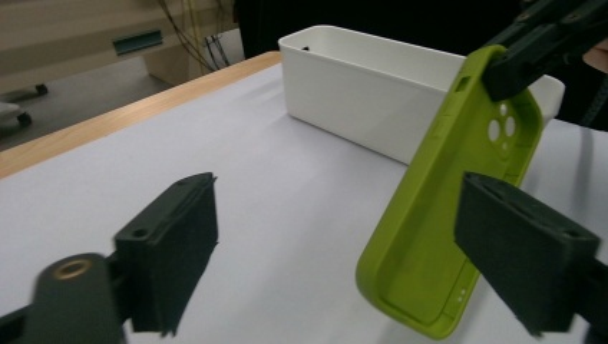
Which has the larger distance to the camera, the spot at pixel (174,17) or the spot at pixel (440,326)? the spot at pixel (174,17)
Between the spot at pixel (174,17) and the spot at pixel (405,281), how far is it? 158.3cm
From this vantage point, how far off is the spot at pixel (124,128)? 38.2cm
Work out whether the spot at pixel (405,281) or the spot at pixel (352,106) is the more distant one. the spot at pixel (352,106)
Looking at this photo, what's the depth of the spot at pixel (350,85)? 31.6cm
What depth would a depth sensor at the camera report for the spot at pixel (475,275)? 17.3cm
